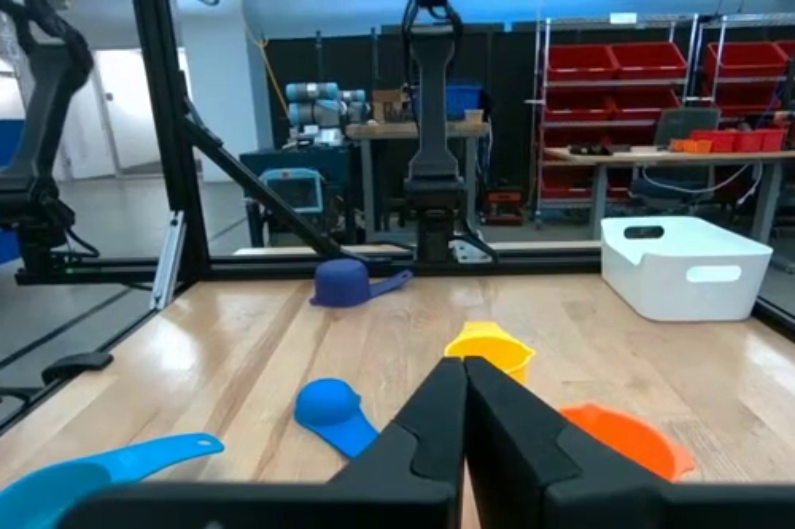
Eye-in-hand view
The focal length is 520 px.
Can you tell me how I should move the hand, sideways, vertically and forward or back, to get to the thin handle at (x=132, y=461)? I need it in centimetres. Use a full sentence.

The move that takes the tool tip to the thin handle at (x=132, y=461), in its own frame, is 18.5 cm left, 15.9 cm down and 16.8 cm forward.

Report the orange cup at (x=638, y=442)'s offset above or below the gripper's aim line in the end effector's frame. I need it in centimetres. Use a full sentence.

In the wrist camera image, the vertical offset of the orange cup at (x=638, y=442) from the gripper's pointing line is 13.4 cm down.

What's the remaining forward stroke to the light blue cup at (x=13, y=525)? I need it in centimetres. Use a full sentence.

Depth-wise, along the approach, the light blue cup at (x=13, y=525) lies in front of the fingers by 12.4 cm.

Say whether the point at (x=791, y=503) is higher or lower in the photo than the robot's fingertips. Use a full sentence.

In the photo, the point at (x=791, y=503) appears lower than the robot's fingertips.

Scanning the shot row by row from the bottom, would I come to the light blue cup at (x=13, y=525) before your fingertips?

Yes.

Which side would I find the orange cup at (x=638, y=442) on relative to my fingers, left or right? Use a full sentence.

With respect to the fingers, the orange cup at (x=638, y=442) is located on the right.

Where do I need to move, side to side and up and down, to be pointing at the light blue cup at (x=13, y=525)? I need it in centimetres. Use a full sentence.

To line the gripper up with the light blue cup at (x=13, y=525), it should move 23.2 cm left and 16.7 cm down.

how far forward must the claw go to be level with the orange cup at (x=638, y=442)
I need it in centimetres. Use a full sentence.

To be level with the orange cup at (x=638, y=442), the gripper must still advance 15.5 cm.

